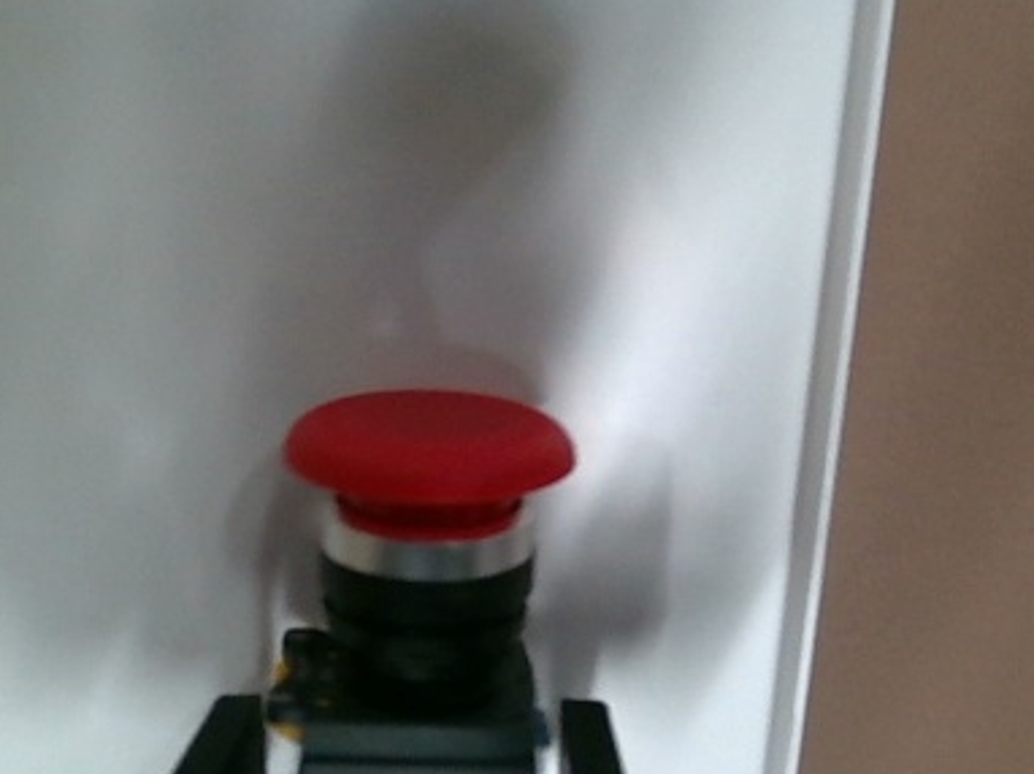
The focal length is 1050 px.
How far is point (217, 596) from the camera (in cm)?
17.7
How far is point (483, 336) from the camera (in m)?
0.171
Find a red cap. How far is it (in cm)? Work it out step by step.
Location: (420, 464)
Opposite edges: (290, 465), (572, 465)
Size in pixels = 572 - 290 = 282 px
Physical size: about 3.6 cm
Depth = focal length * physical size / size in pixels = 1050 * 3.6 / 282 = 13.4 cm
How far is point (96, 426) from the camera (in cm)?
17.2
